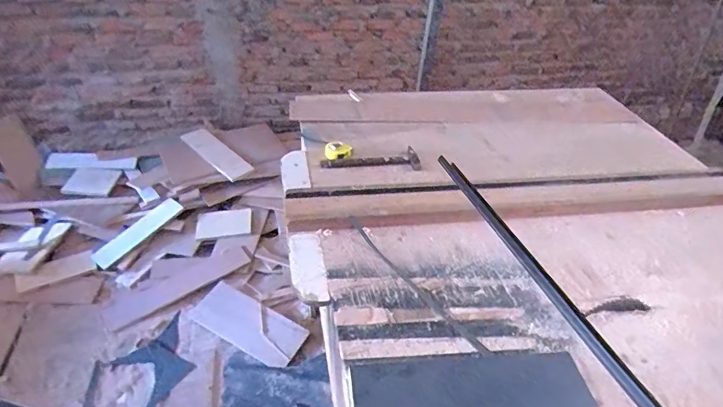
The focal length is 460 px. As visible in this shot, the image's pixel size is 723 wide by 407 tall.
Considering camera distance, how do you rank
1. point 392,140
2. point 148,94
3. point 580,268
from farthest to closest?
point 148,94 > point 392,140 > point 580,268

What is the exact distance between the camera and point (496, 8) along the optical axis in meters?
2.320

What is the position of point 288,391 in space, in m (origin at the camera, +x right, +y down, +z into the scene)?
(-0.262, 0.673, 1.648)

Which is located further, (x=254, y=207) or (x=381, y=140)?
(x=254, y=207)

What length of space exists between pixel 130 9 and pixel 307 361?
5.333ft

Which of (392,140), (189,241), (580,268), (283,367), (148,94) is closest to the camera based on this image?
(580,268)

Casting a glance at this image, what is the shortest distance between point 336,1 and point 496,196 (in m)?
1.298

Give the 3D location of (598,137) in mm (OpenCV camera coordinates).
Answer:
(832, -232, 1612)

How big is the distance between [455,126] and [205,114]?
1.585m

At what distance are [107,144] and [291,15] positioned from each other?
50.02 inches

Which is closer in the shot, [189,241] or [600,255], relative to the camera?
[600,255]

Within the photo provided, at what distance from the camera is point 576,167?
56.56 inches

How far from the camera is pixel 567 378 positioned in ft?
2.487

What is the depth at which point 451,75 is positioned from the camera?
262.1 cm

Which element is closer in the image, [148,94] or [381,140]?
[381,140]

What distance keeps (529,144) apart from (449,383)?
100.5 cm

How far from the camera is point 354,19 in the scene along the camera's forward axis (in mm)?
2213

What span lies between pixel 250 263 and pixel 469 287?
1285mm

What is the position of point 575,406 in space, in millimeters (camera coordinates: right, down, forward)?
(331, 315, 712)

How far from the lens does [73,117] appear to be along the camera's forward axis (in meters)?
2.418

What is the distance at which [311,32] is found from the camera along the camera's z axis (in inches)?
88.93

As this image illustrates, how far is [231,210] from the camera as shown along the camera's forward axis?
2249 mm

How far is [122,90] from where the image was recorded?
2285 mm
